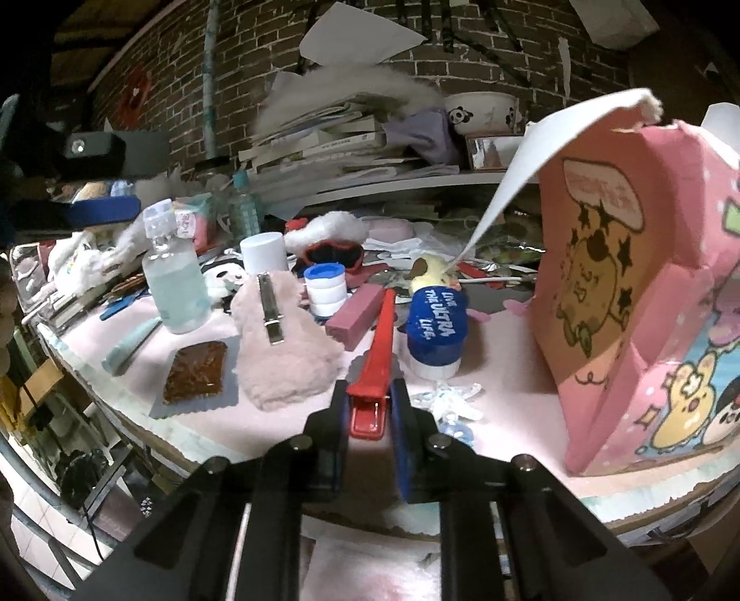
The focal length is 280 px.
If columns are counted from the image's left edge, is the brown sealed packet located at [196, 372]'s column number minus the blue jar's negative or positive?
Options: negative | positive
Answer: negative
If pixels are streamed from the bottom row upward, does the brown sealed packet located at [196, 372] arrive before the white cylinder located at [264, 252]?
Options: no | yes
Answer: yes
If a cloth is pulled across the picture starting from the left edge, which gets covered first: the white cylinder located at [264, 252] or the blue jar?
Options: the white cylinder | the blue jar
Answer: the white cylinder
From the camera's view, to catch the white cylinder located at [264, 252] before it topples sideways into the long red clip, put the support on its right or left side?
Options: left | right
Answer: right
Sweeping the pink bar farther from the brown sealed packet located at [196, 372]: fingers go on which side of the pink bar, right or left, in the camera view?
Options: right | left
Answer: left
